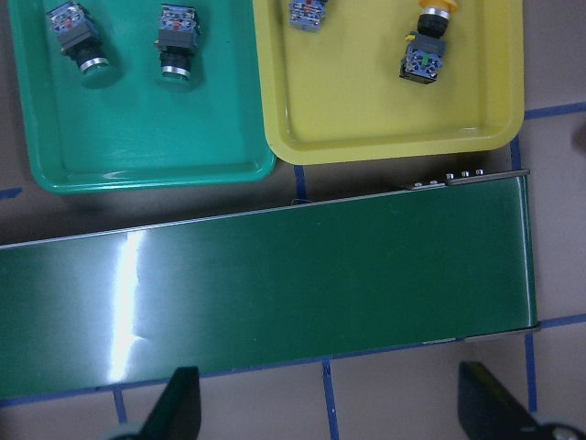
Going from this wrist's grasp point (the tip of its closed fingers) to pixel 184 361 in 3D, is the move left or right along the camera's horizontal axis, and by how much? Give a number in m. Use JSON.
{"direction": "left", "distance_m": 0.120}

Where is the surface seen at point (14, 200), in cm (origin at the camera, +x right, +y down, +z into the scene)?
(-30.5, -2.2, 46.1)

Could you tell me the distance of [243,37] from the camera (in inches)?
17.29

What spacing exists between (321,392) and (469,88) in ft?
1.229

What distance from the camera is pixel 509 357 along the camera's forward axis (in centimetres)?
49.0

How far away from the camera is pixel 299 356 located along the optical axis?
41.6cm

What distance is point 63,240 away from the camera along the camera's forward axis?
0.399 metres

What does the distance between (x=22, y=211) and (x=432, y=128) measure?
45.3 centimetres

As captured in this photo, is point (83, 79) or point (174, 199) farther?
point (174, 199)

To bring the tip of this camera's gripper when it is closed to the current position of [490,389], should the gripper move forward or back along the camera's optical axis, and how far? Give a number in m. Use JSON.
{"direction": "back", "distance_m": 0.037}

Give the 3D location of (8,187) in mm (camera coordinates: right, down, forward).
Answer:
(-310, -35, 459)

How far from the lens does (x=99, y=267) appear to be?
404 millimetres

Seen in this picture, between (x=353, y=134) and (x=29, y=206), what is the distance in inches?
14.18

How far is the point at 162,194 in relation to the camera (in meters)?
0.463

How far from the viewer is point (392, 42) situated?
1.454 feet

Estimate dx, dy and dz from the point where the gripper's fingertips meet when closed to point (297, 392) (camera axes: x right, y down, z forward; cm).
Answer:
(-0.9, 14.2, 33.3)

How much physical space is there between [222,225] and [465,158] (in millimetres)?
270

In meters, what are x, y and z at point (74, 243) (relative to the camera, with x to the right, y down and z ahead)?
(-0.207, 0.022, 0.400)

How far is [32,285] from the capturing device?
1.322ft

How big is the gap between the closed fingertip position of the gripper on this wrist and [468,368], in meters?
0.051

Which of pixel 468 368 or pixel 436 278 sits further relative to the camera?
pixel 436 278

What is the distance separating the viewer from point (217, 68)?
0.444 m

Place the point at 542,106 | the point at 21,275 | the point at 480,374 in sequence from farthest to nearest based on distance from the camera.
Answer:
the point at 542,106, the point at 21,275, the point at 480,374

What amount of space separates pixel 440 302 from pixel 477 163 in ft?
0.527

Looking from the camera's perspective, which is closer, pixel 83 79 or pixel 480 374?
pixel 480 374

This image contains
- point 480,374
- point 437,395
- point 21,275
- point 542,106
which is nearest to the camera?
point 480,374

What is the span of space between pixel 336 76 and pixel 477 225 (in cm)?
20.6
